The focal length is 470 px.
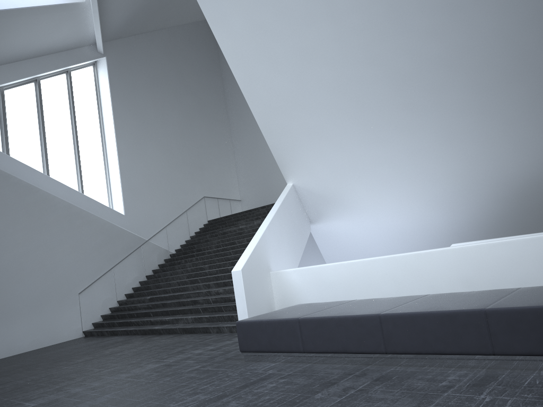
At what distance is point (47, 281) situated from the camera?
518 inches

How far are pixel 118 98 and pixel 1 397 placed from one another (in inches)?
496

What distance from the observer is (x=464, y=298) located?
5451 mm

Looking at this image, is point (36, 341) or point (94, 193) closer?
point (36, 341)

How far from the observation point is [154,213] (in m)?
17.8

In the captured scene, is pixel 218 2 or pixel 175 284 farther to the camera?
pixel 175 284

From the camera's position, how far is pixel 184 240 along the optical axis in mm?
19273

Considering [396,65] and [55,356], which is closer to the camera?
[396,65]

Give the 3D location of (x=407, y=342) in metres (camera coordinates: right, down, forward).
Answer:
(1.45, 1.48, 5.00)

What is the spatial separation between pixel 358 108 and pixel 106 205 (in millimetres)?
9850

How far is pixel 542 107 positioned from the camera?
29.1 ft

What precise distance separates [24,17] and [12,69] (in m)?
1.82

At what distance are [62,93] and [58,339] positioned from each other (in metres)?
8.03

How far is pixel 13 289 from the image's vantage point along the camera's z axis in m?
12.2

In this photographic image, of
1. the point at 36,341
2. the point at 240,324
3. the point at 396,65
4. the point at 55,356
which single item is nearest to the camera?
the point at 240,324

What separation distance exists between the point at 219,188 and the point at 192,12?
8405 mm

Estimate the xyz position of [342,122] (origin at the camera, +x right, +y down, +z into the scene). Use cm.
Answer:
(179, -202, 1177)

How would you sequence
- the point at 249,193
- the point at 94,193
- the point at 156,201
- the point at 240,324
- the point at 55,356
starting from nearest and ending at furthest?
1. the point at 240,324
2. the point at 55,356
3. the point at 94,193
4. the point at 156,201
5. the point at 249,193

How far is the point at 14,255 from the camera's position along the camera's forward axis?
12.4 metres

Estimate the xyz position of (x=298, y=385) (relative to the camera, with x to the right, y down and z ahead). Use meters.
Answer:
(0.29, 1.92, 4.96)

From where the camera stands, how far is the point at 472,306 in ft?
15.7

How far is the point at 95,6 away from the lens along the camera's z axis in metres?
14.0

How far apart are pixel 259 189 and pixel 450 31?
15590 millimetres
